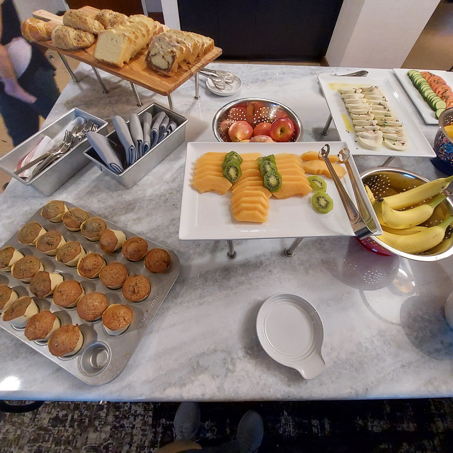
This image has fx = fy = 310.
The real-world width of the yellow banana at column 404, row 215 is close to 1.6 inches.
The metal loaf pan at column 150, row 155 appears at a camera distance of 35.0 inches.
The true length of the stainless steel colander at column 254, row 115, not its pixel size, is 10.5 inches.
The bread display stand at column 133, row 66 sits 36.6 inches from the camera.
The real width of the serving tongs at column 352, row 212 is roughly 1.7 inches.
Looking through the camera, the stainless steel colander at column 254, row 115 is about 39.6 inches away.
